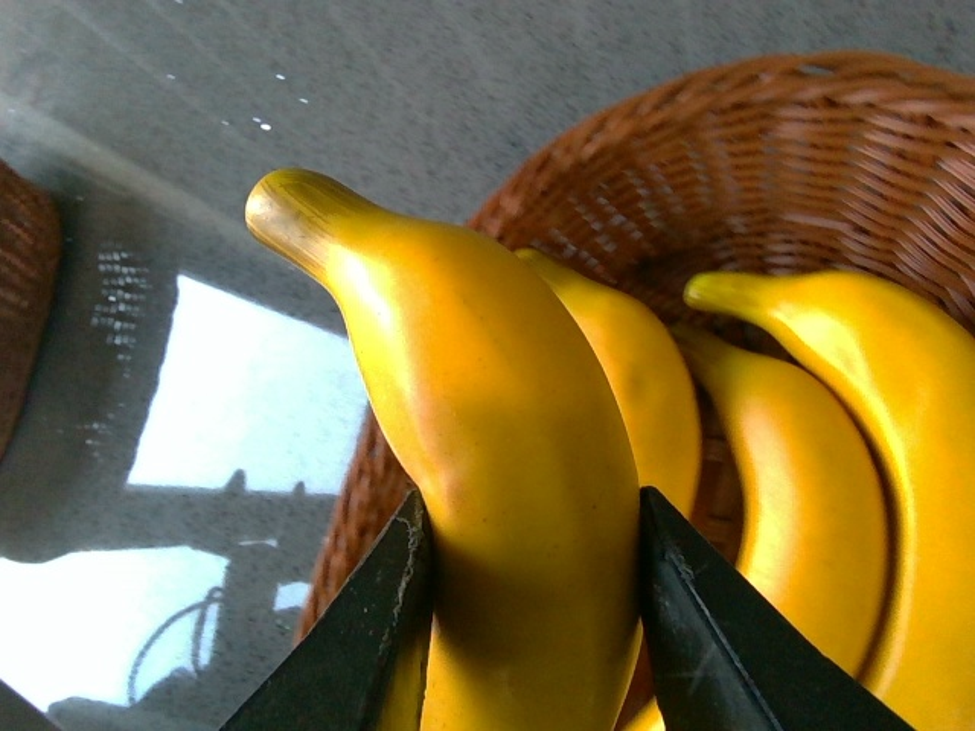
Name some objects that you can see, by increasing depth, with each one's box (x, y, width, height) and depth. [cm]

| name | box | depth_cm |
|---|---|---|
| brown wicker basket | [299, 52, 676, 585] | 19.7 |
| brown wicker basket | [0, 161, 61, 297] | 44.7 |

